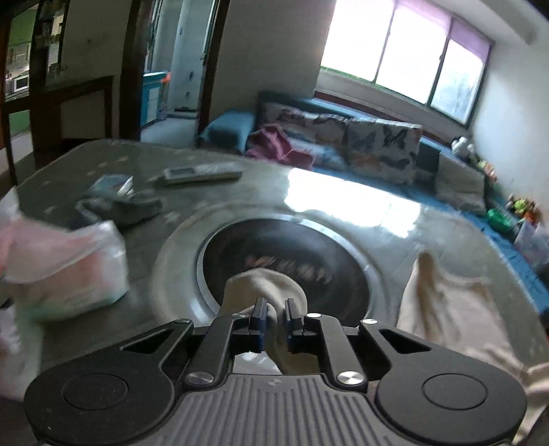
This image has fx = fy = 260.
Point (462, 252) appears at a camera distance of 47.4cm.
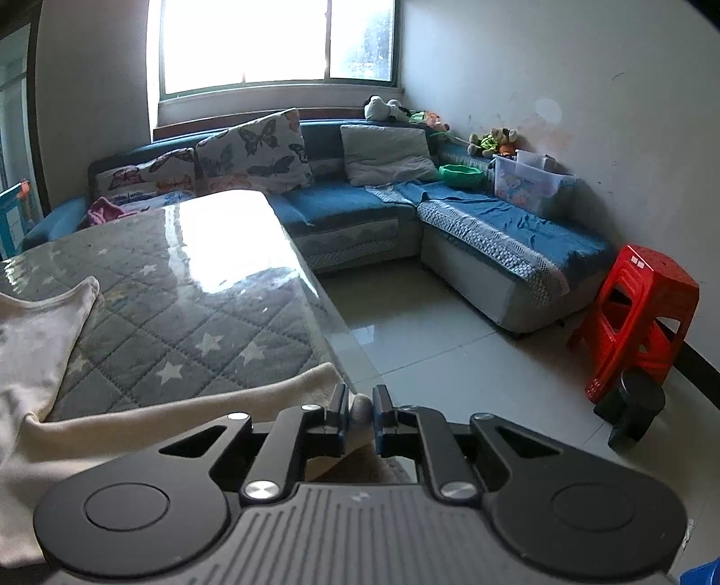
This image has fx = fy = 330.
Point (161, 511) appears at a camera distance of 4.4cm.
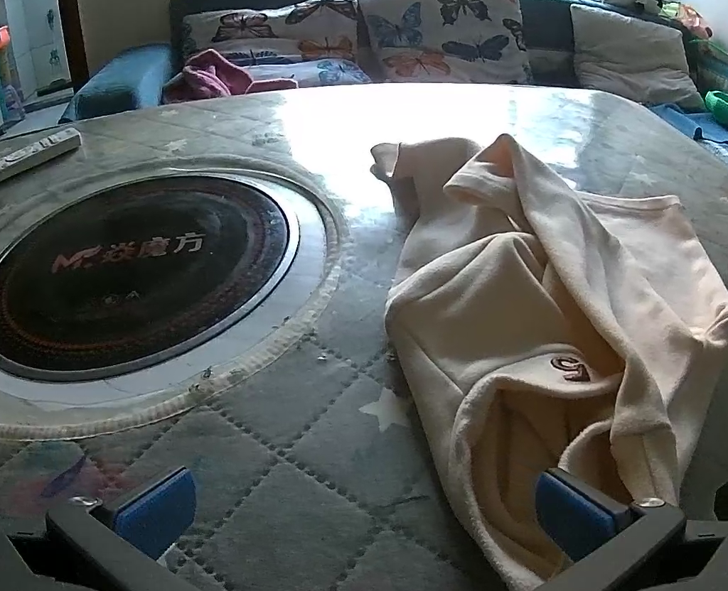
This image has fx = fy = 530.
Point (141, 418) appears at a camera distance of 22.0cm.
